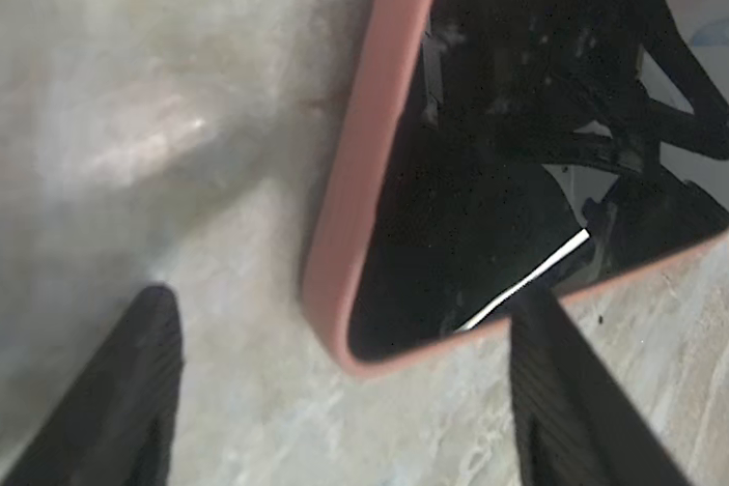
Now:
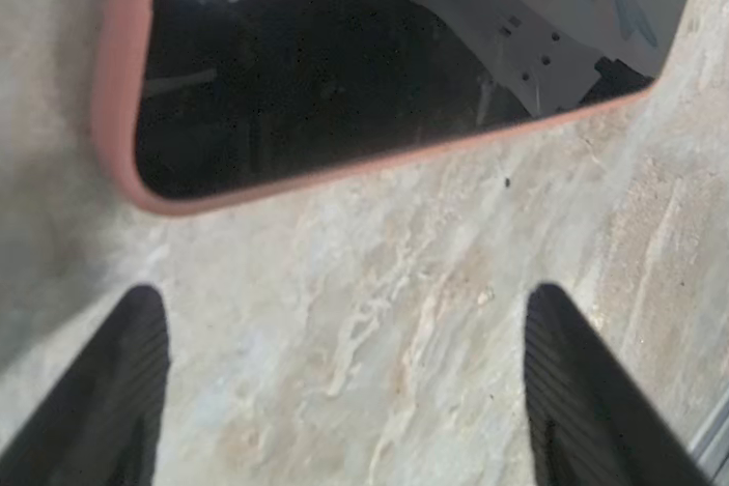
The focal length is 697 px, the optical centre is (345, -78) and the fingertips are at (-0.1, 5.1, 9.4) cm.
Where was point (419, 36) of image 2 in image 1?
[552, 210]
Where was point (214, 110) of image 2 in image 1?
[402, 284]
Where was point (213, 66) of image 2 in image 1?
[405, 250]
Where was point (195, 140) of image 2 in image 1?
[382, 308]
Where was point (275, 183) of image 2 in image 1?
[434, 340]
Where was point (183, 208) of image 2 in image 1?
[372, 369]
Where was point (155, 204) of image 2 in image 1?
[354, 366]
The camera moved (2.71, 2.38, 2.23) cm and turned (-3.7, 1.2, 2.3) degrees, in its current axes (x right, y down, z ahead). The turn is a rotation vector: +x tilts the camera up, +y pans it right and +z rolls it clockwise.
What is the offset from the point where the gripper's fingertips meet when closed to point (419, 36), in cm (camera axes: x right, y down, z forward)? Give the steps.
Match in image 1: (552, 210)
Lens distortion: small
Without the rotation = (552, 210) rotated by (3.7, -1.2, -2.3) degrees = (542, 149)
Parallax in x = 542 - 419 = 123 px
Pixels from centre = 542 - 345 = 197 px
Depth = (focal length * move right - pixels from centre * move ahead) / parallax = (697 * 2.71 - 197 * 2.23) / 123 = (1888.87 - 439.31) / 123 = 1449.56 / 123 = 11.8 cm
Right of the camera = (x - centre x) * depth / focal length = (419 - 345) * 11.8 / 697 = 1.3 cm
Down from the camera = (y - centre y) * depth / focal length = (36 - (-78)) * 11.8 / 697 = 1.9 cm
From the fingertips = (right, down, depth) - fingertips = (1.3, 1.9, 11.8) - (-0.1, 5.1, 9.4) = (1.4, -3.2, 2.4) cm
If I closed now, would that point be between the fingertips? no
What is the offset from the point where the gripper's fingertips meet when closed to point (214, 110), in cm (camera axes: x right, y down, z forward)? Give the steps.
Match in image 1: (402, 284)
Lens distortion: small
Without the rotation = (402, 284) rotated by (3.7, -1.2, -2.3) degrees = (399, 226)
Parallax in x = 399 - 214 = 185 px
Pixels from centre = 399 - 345 = 54 px
Depth = (focal length * move right - pixels from centre * move ahead) / parallax = (697 * 2.71 - 54 * 2.23) / 185 = (1888.87 - 120.42) / 185 = 1768.45 / 185 = 9.6 cm
Right of the camera ~ -1.8 cm
Down from the camera ~ 2.4 cm
From the fingertips = (right, down, depth) - fingertips = (-1.8, 2.4, 9.6) - (-0.1, 5.1, 9.4) = (-1.7, -2.7, 0.2) cm
If I closed now, would that point be between the fingertips? no
